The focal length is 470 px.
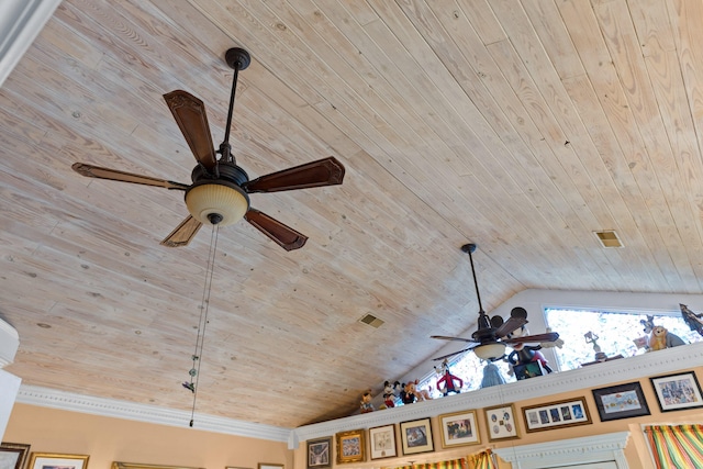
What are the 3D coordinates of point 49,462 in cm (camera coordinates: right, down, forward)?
(-262, 199, 409)

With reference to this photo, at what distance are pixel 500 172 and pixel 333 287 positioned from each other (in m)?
1.91

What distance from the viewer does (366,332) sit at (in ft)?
16.2

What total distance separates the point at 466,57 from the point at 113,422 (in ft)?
15.3

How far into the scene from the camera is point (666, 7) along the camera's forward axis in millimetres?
1674

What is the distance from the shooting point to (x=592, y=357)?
4559 mm

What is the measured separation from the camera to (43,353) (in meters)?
3.90

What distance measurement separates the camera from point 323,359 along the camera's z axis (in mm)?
5133

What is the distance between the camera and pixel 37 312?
11.7 ft

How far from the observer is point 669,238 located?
3.23 meters

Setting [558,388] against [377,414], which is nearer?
[558,388]

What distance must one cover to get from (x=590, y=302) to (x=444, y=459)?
222 centimetres

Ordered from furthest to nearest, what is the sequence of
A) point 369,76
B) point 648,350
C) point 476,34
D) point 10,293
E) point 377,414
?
point 377,414
point 648,350
point 10,293
point 369,76
point 476,34

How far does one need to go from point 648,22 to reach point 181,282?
3393 millimetres

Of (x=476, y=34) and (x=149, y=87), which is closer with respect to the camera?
(x=476, y=34)

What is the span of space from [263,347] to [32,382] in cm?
203

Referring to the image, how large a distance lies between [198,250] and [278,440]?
3.46m

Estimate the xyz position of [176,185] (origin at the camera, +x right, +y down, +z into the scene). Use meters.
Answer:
(-0.75, -0.21, 2.02)

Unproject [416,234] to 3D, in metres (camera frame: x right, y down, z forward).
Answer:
(0.54, 0.00, 3.90)

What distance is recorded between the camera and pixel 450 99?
7.89ft

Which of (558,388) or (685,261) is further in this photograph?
(558,388)

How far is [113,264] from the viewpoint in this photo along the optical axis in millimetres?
3445

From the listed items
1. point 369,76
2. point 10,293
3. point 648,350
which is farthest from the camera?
point 648,350
